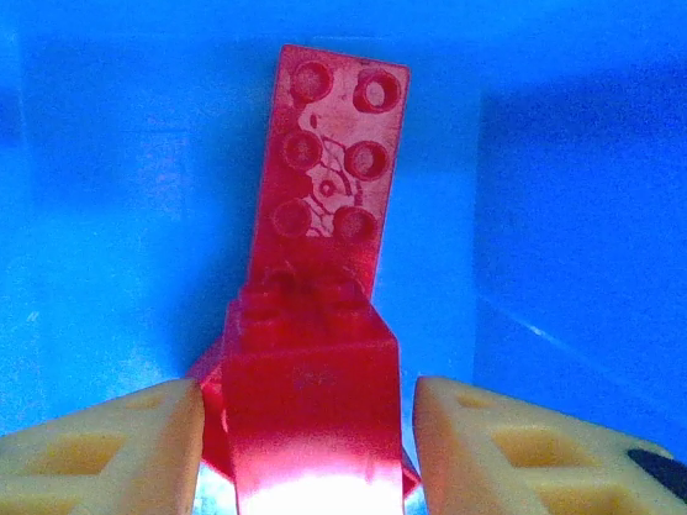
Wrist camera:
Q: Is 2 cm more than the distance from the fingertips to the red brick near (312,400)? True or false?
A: true
